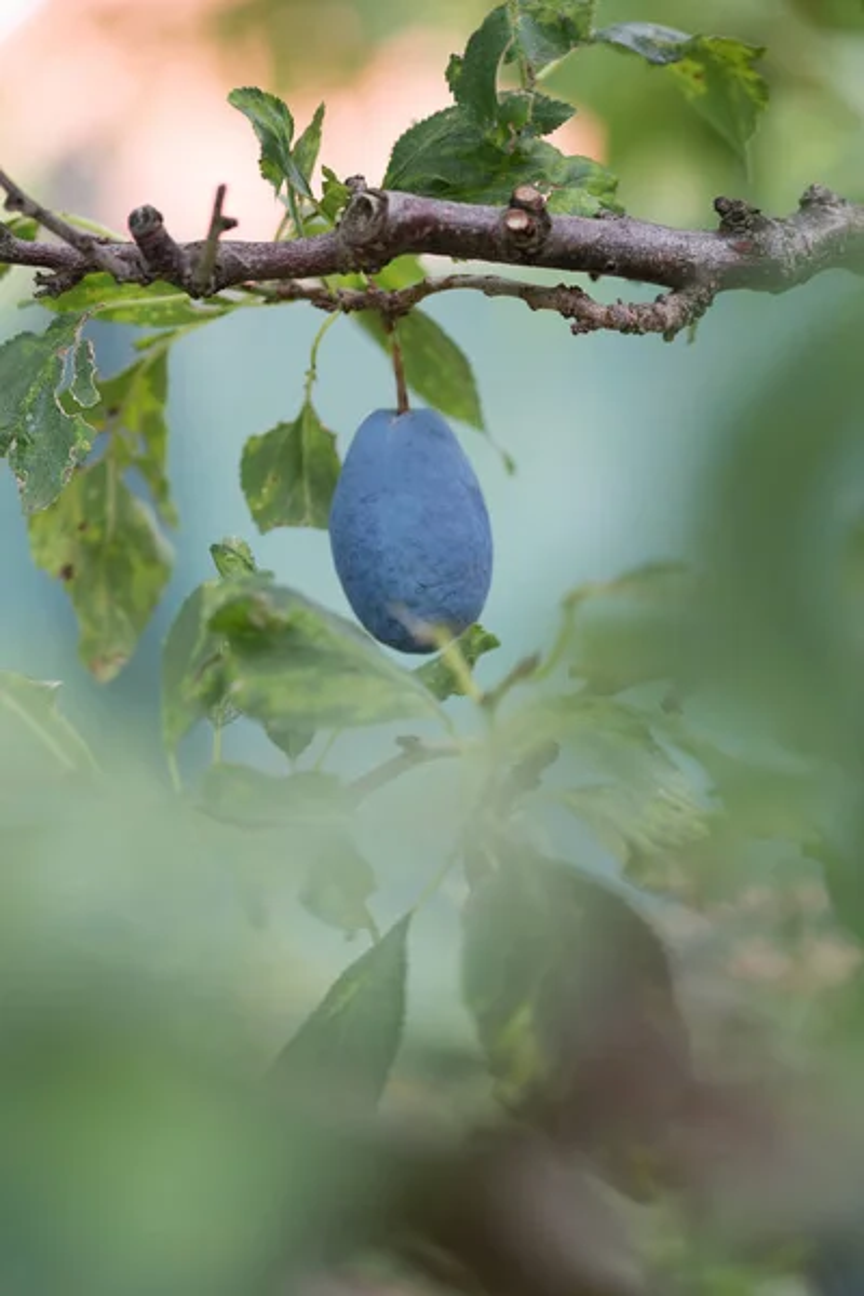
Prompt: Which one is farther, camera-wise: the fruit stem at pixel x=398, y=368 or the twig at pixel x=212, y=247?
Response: That would be the fruit stem.

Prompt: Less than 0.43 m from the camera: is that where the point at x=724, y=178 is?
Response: No.

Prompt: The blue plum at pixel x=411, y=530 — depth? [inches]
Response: Roughly 18.8 in from the viewpoint.

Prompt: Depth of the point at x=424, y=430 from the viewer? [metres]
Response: Looks like 0.495 m.

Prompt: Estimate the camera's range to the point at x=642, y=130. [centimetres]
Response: Looks like 61.1 cm.

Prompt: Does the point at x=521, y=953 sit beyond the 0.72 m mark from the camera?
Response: No.

